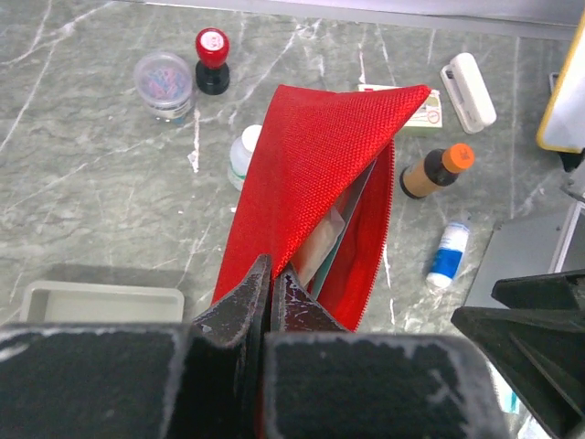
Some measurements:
Let me know the depth of the point at (207, 21).
A: 46 centimetres
B: 97 centimetres
A
How much is the distance from the point at (173, 97) to the point at (281, 74)?
A: 6 centimetres
B: 15 centimetres
C: 10 centimetres
B
Report the depth value at the point at (423, 122).
A: 26 centimetres
B: 45 centimetres
B
